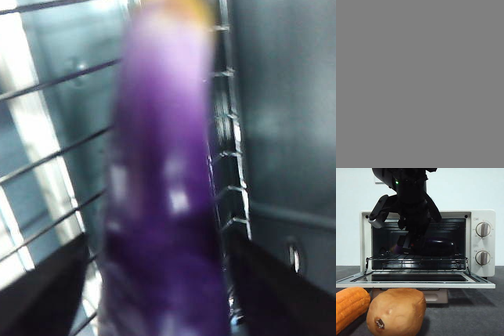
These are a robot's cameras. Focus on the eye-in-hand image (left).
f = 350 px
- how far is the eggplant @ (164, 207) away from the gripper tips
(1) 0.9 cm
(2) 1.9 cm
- 2
